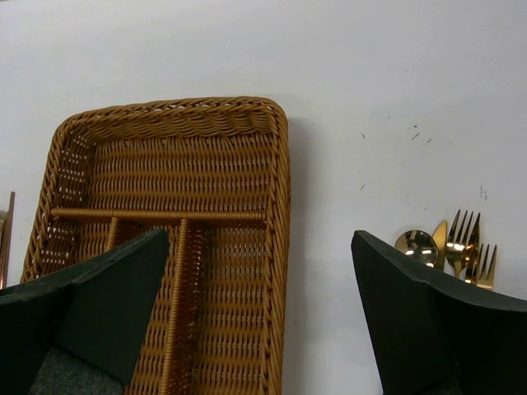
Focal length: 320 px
How much do the fingers need to go left or right to get in line with the wicker tray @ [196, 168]? Answer in inches. Leave out the unit. Count right as positive. -> -3.4
Compute the depth of the spoon @ [417, 244] in camera coordinates. Answer in inches. Leave out the unit. -> 11.7
from the fingertips, is the fork @ [459, 246] under 7 in away -> no
Does the knife appear on the left or right relative to the tool tip? -> right
left or right of the jaws: the spoon @ [417, 244] -> right
Along the gripper's pointing direction, how far is the fingertip plane from the wicker tray? Answer in inches. Leave out the unit. -> 7.8
find the forward offset of the knife from the fingertips along the approach axis
Answer in inches. Leave out the unit. -> 3.7
